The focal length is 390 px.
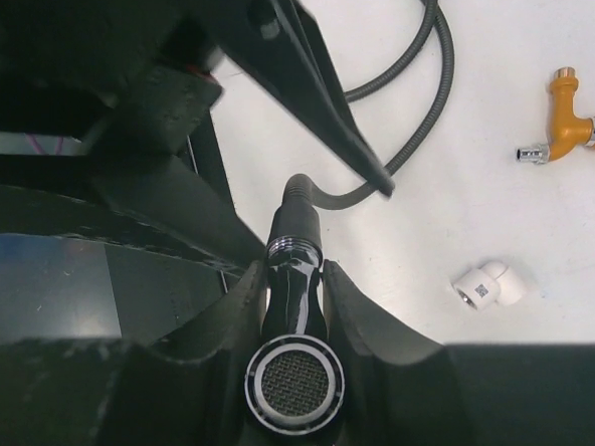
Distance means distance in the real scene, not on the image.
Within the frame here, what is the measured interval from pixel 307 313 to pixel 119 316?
40.8cm

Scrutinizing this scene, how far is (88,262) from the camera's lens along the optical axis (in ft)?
1.543

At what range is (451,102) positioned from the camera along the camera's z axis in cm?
45.8

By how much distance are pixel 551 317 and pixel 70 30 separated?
478mm

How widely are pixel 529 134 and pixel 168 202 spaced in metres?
0.444

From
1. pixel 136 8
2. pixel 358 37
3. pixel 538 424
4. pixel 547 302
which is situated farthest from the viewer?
pixel 358 37

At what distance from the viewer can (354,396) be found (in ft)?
0.228

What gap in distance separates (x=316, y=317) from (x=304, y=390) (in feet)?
0.121

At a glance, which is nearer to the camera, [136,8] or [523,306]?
[136,8]

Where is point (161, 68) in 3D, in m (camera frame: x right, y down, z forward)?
(-0.043, -0.049, 0.124)

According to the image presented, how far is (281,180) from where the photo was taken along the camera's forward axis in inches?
18.33

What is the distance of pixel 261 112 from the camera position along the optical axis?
481mm

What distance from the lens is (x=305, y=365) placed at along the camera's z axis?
3.30 inches

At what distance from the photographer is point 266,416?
77mm

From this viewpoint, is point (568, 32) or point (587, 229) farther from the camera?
point (568, 32)

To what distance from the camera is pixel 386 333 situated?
0.264ft

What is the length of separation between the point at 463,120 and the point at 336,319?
1.397 feet

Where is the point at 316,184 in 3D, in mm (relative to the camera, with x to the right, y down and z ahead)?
(22, -45, 459)

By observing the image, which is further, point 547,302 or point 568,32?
point 568,32

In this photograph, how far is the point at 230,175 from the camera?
0.474 meters

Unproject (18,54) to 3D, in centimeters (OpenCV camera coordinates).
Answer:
(-6.6, -4.0, 9.3)

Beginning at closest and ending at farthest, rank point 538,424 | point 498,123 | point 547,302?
point 538,424
point 547,302
point 498,123

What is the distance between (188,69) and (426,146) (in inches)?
14.55
